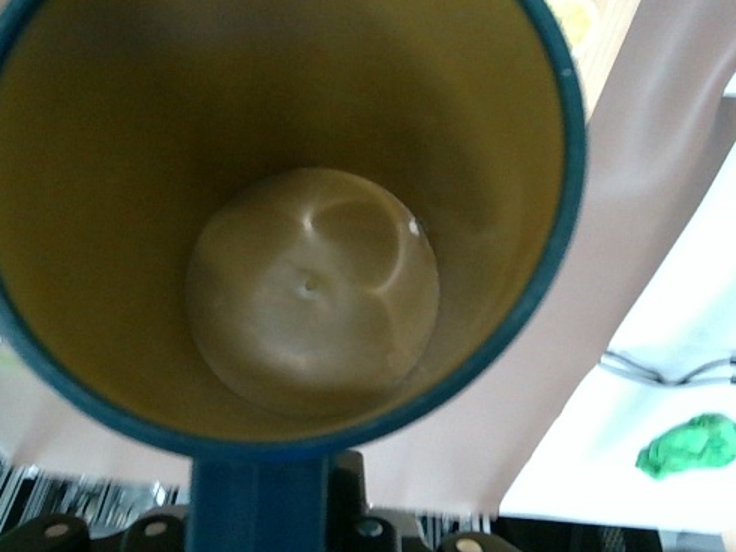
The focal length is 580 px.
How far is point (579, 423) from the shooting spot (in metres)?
1.036

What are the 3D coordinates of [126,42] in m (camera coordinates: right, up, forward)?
(-0.041, 0.039, 0.096)

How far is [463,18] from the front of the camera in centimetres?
9.0

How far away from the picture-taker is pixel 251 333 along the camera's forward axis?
0.142 metres

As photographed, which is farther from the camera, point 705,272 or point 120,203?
point 705,272

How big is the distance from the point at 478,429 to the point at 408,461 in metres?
0.203

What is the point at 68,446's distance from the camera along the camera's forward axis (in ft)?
4.126

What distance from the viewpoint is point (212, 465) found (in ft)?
0.297

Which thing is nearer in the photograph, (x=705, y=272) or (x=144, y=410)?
(x=144, y=410)

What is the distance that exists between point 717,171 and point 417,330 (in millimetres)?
590

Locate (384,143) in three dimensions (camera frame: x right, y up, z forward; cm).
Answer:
(0.4, 3.1, 13.6)

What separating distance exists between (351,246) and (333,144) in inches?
1.01

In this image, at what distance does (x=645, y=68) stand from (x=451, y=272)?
47.6 centimetres

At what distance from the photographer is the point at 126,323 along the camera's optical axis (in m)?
0.107

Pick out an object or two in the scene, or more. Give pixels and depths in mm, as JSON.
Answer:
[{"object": "cup", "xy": [302, 296], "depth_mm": 139}]

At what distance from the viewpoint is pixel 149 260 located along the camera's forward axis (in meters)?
0.126

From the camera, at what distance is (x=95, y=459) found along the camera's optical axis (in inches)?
51.61

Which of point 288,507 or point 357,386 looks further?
point 357,386
